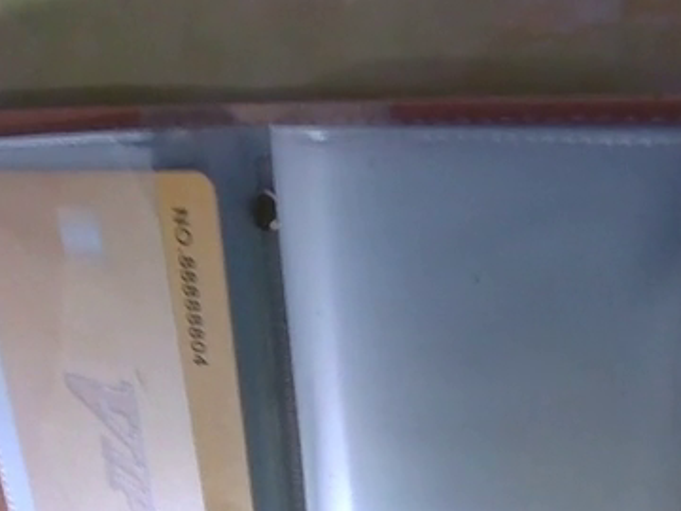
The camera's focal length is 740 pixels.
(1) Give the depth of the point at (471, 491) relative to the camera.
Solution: 10.1 centimeters
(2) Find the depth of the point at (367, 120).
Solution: 10.3 centimeters
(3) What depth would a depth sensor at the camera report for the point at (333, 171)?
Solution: 9.7 centimeters
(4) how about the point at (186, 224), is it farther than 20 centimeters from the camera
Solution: no
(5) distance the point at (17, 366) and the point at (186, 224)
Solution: 4.9 centimeters
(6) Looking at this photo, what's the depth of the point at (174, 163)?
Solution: 11.1 centimeters
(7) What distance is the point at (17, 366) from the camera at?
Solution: 13.6 centimeters
